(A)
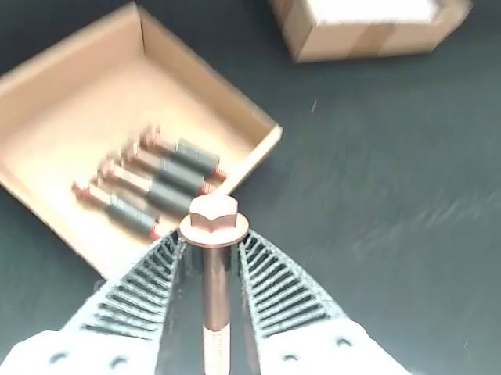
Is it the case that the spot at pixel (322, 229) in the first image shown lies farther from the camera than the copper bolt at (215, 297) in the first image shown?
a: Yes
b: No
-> a: Yes
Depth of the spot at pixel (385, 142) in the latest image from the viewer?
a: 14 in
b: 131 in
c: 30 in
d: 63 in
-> a: 14 in
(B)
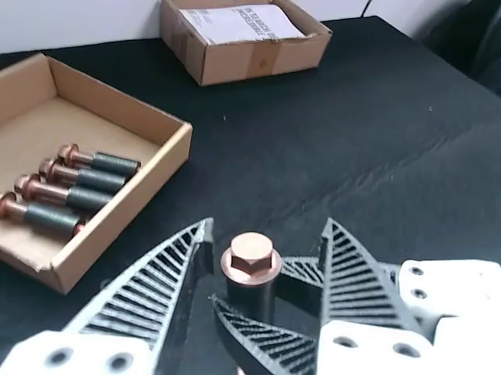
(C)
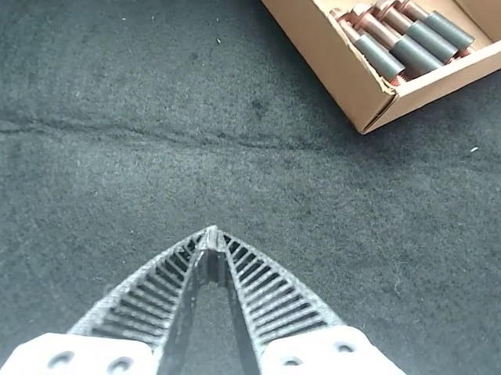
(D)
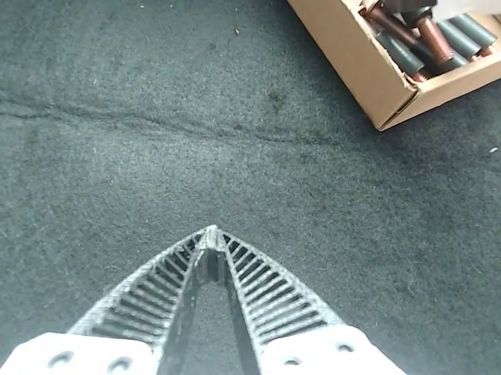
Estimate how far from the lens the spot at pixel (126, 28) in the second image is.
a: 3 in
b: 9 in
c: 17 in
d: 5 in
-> c: 17 in
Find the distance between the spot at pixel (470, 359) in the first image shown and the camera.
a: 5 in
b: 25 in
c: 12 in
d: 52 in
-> c: 12 in
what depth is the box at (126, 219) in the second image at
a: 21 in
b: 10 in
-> b: 10 in
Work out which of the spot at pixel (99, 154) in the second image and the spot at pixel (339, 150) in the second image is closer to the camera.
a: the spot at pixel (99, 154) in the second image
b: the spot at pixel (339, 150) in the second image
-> a: the spot at pixel (99, 154) in the second image
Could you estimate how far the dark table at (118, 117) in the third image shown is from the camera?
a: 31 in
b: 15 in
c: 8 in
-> c: 8 in
